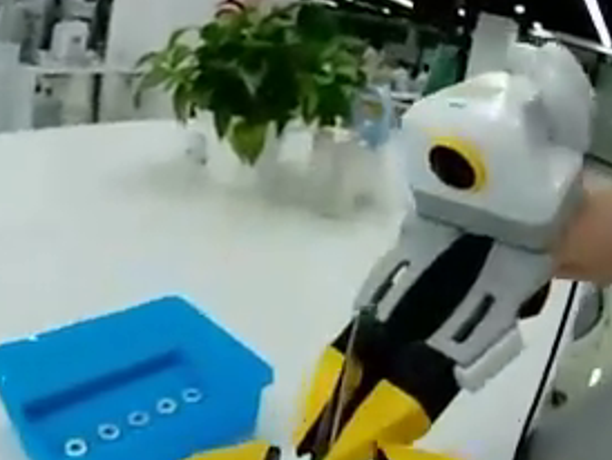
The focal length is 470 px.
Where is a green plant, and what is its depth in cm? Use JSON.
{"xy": [253, 70], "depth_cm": 66.6}
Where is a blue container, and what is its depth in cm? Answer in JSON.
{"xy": [115, 396], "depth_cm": 30.6}
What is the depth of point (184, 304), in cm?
36.0
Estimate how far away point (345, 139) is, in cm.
70.8
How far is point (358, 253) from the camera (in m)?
0.647
